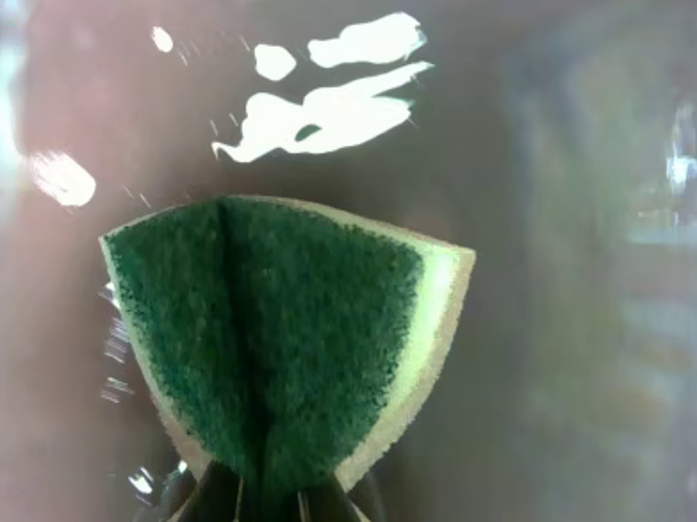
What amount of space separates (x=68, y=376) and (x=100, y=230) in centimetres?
3.1

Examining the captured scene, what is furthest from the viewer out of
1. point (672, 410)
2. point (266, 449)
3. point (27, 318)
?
point (672, 410)

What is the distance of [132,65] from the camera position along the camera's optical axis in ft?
0.354

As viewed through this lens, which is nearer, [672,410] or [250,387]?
[250,387]

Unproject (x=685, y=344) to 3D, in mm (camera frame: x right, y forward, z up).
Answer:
(69, 129, -17)

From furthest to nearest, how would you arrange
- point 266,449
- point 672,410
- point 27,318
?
point 672,410, point 27,318, point 266,449

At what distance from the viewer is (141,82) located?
109 millimetres

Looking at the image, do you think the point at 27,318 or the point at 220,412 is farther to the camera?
the point at 27,318

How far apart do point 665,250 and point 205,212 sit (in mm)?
94

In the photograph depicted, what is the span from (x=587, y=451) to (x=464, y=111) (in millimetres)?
75

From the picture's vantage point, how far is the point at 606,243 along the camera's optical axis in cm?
12.5

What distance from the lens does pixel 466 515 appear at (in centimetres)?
12.6

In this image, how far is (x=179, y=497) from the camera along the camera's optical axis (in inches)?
4.60

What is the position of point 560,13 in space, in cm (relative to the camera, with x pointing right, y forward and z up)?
(4.1, 12.0, 4.9)

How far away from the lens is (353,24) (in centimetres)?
11.4

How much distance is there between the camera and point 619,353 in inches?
5.02

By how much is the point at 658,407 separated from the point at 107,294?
0.381 ft

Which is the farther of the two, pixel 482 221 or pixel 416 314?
pixel 482 221

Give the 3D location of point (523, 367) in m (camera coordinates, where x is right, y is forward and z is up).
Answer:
(0.035, 0.125, -0.022)

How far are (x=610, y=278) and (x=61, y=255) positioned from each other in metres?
0.111

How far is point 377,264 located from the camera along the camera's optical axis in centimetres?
8.9

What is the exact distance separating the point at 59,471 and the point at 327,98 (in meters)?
0.094

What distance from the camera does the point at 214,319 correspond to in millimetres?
86
